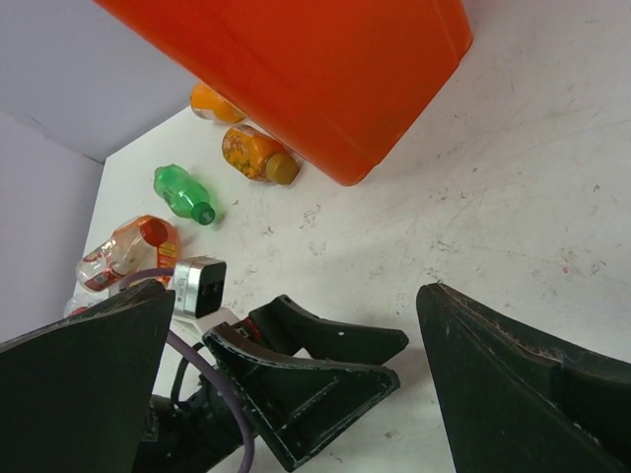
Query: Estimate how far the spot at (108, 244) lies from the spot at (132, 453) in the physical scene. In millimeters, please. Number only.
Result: 588
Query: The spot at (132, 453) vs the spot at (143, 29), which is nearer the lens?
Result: spot at (132, 453)
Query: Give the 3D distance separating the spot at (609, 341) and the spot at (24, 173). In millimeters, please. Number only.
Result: 1005
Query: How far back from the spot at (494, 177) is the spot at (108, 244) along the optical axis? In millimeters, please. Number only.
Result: 225
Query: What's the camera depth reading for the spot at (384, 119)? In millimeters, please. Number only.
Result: 466
